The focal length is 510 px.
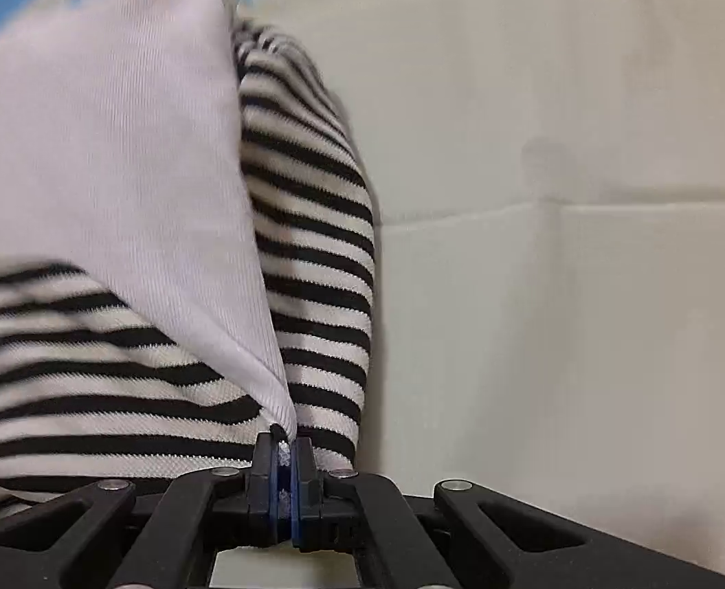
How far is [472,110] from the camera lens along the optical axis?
266 mm

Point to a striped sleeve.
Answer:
(312, 253)

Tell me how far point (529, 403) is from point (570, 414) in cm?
1.8

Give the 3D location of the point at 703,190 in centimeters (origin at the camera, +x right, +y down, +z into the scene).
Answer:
(17.9, -5.6, 22.2)

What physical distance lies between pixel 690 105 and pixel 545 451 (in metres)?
0.218

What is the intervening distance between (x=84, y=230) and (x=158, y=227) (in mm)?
34

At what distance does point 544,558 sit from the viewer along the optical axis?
0.212 ft

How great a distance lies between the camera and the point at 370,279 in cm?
21.7

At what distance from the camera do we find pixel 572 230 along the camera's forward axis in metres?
0.227

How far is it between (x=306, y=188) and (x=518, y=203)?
102mm

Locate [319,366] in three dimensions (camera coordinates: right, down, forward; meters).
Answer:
(-0.016, 0.026, 0.187)

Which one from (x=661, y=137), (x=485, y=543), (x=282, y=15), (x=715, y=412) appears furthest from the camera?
(x=282, y=15)

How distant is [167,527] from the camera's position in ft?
0.227

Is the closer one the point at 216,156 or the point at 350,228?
the point at 216,156

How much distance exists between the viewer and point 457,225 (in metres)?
0.238

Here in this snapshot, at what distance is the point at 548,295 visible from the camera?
8.51 inches

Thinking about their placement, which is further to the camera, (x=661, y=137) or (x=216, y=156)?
(x=661, y=137)

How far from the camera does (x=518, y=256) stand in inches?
8.91
